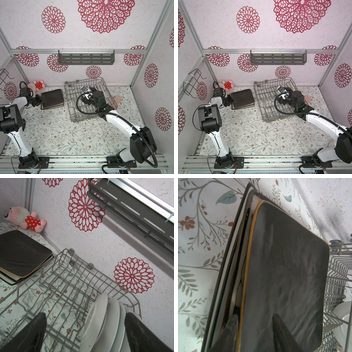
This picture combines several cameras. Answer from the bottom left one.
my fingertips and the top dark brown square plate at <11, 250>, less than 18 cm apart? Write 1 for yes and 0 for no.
0

